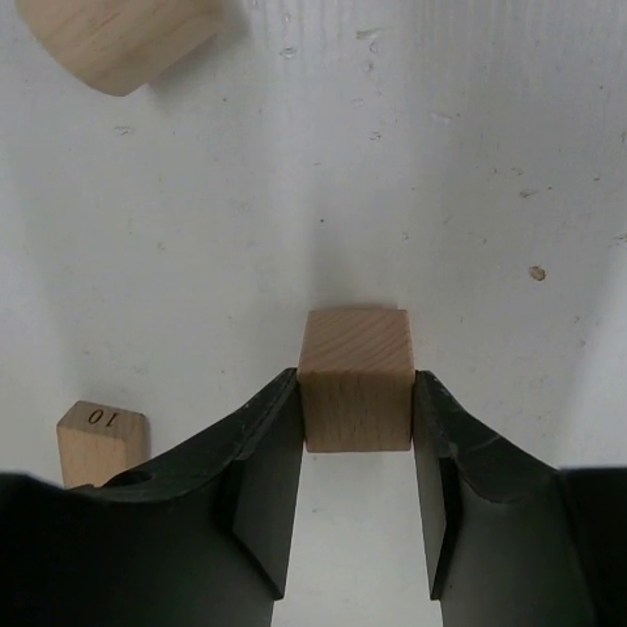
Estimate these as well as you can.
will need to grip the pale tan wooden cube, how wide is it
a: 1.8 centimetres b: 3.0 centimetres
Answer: b
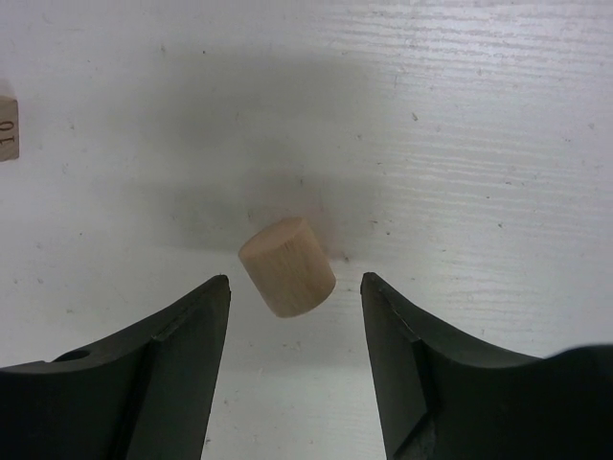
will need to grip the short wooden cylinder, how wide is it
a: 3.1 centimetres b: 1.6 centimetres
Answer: a
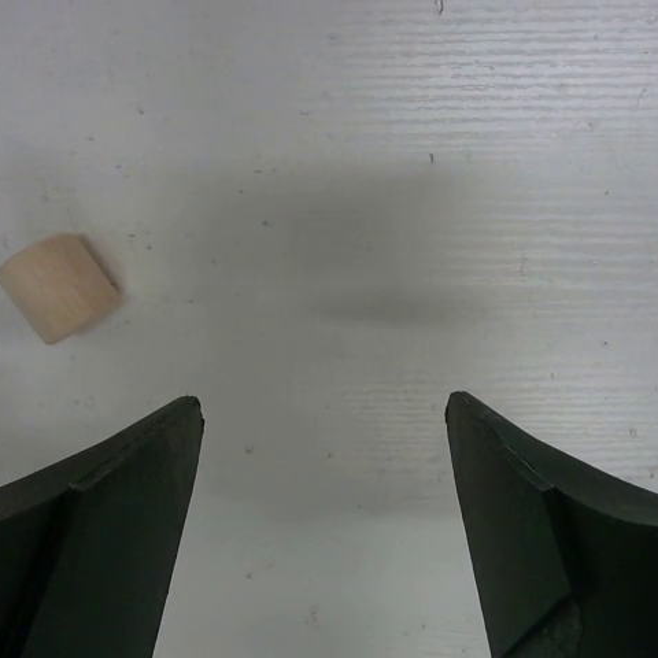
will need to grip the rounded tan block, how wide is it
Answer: 2.9 centimetres
